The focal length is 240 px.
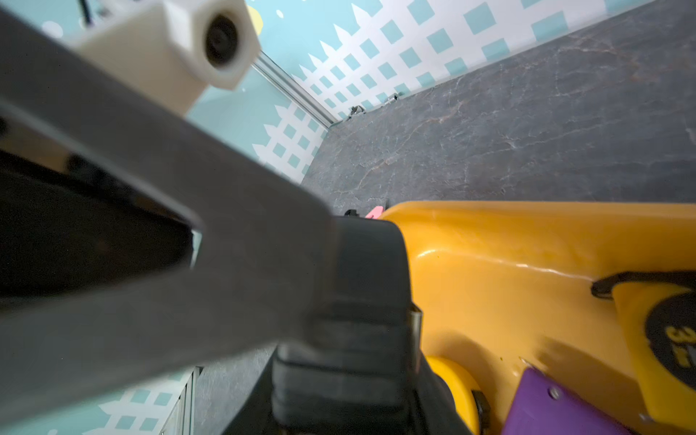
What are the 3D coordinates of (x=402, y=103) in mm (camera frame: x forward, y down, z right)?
(440, -181, 109)

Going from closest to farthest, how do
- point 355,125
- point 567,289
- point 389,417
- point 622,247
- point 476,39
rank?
point 389,417, point 622,247, point 567,289, point 476,39, point 355,125

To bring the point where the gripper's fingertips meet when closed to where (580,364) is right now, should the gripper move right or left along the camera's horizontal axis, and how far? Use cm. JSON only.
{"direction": "right", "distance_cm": 13.6}

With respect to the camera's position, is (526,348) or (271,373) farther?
(526,348)

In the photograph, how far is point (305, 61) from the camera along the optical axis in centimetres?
57.1

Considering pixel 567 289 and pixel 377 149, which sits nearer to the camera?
pixel 567 289

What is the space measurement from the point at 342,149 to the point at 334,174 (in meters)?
0.07

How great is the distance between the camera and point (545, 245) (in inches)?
6.28

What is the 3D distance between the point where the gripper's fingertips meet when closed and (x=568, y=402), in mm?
119

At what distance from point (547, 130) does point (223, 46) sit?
26.0cm

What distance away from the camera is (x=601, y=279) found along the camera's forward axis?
0.482 ft

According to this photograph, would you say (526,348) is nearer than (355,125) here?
Yes

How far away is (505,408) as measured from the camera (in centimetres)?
15.5

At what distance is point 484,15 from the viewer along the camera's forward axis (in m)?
0.31

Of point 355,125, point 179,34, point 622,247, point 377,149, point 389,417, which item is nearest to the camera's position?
point 389,417

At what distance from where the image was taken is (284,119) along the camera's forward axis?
685mm

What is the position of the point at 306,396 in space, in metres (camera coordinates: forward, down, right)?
(0.059, 0.042, -0.009)

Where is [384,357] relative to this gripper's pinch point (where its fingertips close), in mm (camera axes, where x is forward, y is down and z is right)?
(-36, -17, 10)

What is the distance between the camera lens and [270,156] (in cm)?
67.9

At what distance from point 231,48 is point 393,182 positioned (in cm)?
26.8

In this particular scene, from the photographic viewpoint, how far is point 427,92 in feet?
1.29

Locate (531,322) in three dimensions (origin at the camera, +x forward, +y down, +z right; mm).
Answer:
(164, 71, 128)

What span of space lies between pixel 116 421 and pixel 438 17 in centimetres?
98.1

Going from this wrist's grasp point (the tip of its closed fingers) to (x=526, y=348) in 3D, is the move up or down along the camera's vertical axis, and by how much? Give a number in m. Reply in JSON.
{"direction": "down", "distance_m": 0.035}

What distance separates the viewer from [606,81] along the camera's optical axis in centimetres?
19.8

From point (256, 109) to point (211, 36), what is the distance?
0.58 m

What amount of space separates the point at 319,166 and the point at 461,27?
0.39 metres
